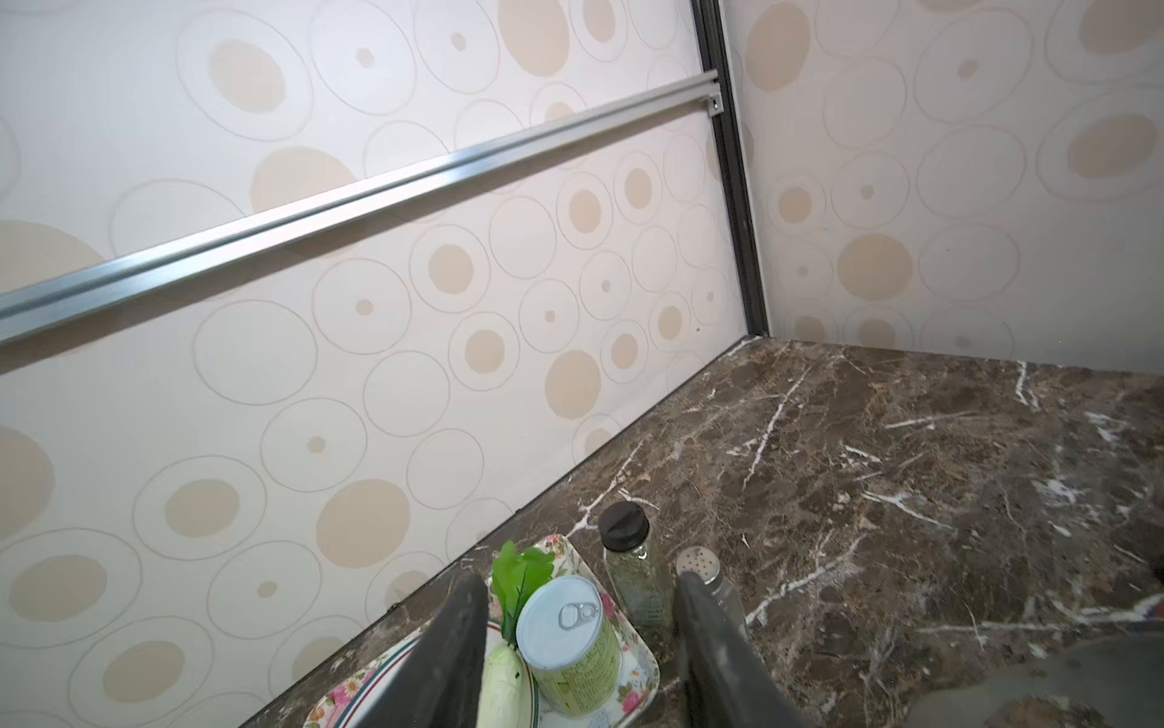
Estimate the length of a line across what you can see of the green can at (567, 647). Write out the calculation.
Actual size ≈ 7.0 cm
Edges: (528, 664), (613, 629)
Size in the image = √((613 - 528)² + (664 - 629)²) = 92 px
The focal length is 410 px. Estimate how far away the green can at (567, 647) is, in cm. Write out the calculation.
Distance from the camera = focal length · actual size / size in the image = 410 · 7.0 / 92 = 31.2 cm
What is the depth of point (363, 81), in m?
0.442
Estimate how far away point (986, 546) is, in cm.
33.2
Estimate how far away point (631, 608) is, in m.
0.357
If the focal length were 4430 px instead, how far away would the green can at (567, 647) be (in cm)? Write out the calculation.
Distance from the camera = focal length · actual size / size in the image = 4430 · 7.0 / 92 = 337.1 cm
